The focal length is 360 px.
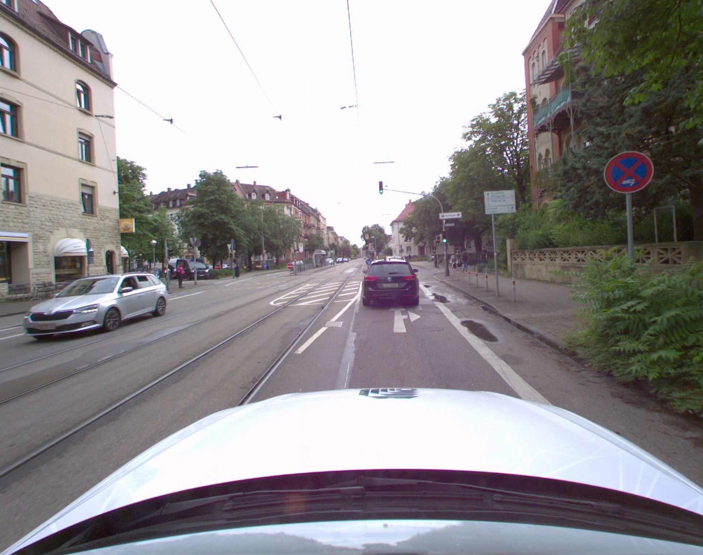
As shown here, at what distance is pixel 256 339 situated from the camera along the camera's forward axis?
7.16 meters

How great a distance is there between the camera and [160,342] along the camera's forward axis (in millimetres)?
7511

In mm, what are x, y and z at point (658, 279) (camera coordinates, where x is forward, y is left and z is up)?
(3589, -3368, -20)

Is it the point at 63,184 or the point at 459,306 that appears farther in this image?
the point at 63,184

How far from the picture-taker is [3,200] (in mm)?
19898

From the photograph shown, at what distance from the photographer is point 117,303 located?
989cm

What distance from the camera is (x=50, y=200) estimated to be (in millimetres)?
22478

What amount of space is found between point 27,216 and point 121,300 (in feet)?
54.0

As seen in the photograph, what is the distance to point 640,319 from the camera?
400cm

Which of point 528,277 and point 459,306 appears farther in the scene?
point 528,277

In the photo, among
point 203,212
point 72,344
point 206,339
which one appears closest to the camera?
point 206,339

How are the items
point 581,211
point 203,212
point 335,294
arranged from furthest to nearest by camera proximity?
point 203,212 → point 335,294 → point 581,211

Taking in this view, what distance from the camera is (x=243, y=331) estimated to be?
26.3 feet

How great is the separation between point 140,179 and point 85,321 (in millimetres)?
40339

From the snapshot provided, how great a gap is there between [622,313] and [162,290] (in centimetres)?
1251

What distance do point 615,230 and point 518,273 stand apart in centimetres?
572

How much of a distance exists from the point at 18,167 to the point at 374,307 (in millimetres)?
22140

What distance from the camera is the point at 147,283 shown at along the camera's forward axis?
11.7 m

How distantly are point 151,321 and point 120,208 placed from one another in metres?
27.7

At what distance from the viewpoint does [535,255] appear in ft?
50.9

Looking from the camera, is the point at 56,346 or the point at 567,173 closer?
the point at 56,346

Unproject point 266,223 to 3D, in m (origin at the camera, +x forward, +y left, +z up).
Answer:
(62.57, 14.27, 9.46)

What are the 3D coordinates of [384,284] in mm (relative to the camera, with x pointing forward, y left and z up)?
(10190, -993, -169)
